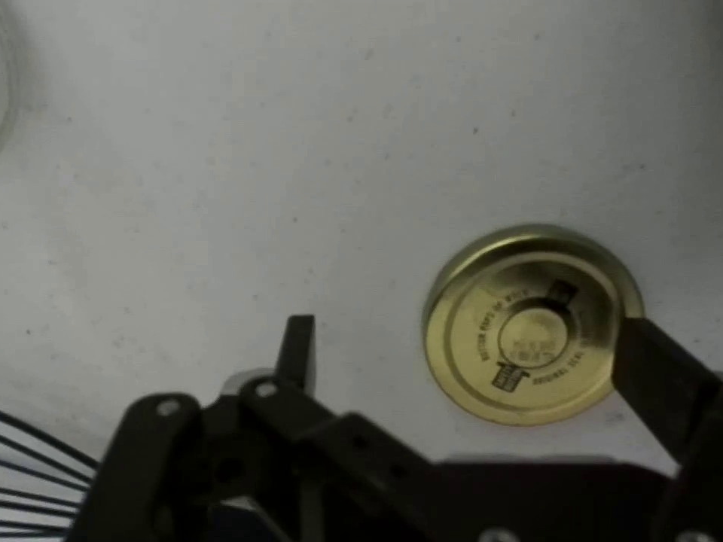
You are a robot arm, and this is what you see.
[request] Quick one: the spot at pixel (369,452) nearer the lens than the spot at pixel (465,342)? True or false?
[reply] true
[request] Tell me the distance between the camera and the spot at pixel (153,56). Measure in metres. Answer in a sentence.
[reply] Measured from the camera, the spot at pixel (153,56) is 0.150 m away.
[request] Depth of the spot at pixel (194,224) from the viewer, in metres? Answer in a sentence.
[reply] The spot at pixel (194,224) appears at a camera distance of 0.167 m.
[request] What's the spatial distance between the spot at pixel (703,25) and the spot at pixel (194,224), in metres? Answer in a sentence.
[reply] In the real scene, the spot at pixel (703,25) and the spot at pixel (194,224) are separated by 0.149 m, point to point.
[request] What's the distance from my viewpoint to the spot at pixel (110,99), in metres? Answer in a sentence.
[reply] From the look of it, the spot at pixel (110,99) is 0.155 m from the camera.
